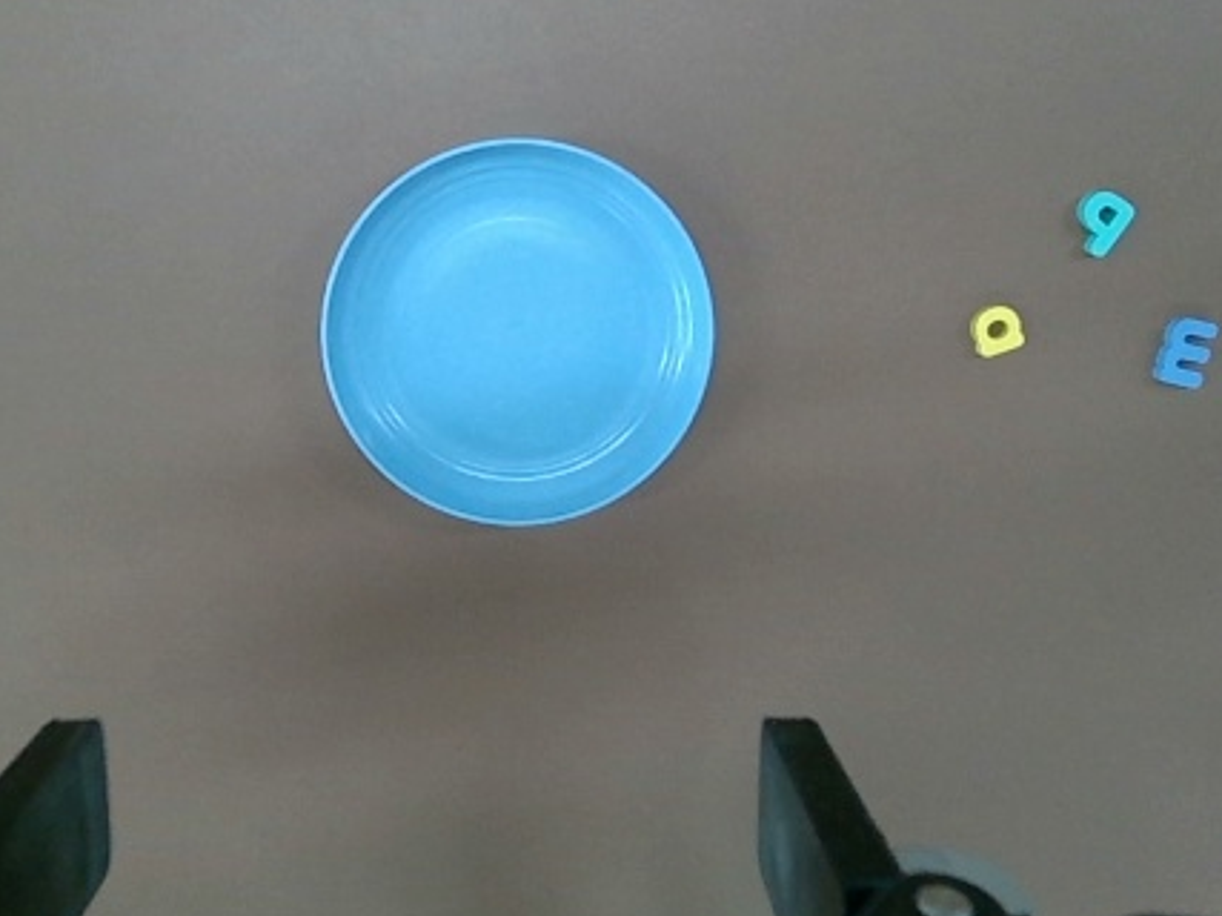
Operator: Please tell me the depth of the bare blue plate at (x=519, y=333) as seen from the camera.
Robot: Roughly 57.5 cm from the viewpoint.
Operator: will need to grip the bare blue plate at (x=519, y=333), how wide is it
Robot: 19.6 cm, roughly.
